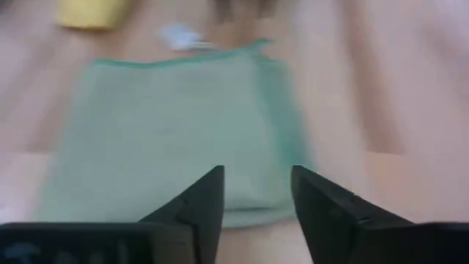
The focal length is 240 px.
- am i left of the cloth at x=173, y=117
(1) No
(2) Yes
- 1
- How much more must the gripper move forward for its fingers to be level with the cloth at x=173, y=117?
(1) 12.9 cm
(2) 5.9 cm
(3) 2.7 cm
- 1
